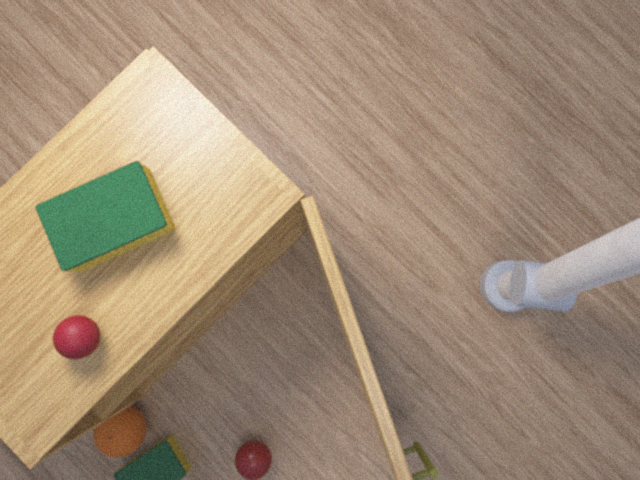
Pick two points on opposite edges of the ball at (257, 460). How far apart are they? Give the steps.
Real size ≈ 5.3 cm
Opposite edges: (235, 460), (271, 460)
Apparent size = 271 − 235 = 36 px
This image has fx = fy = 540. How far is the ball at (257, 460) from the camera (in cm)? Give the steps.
Distance = focal length × real size / apparent size = 540 × 5.3 / 36 = 79.5 cm
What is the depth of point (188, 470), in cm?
82.6
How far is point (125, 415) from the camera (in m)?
0.80
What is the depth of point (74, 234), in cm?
51.8
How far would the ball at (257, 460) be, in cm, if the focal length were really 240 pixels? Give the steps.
Distance = focal length × real size / apparent size = 240 × 5.3 / 36 = 35.3 cm
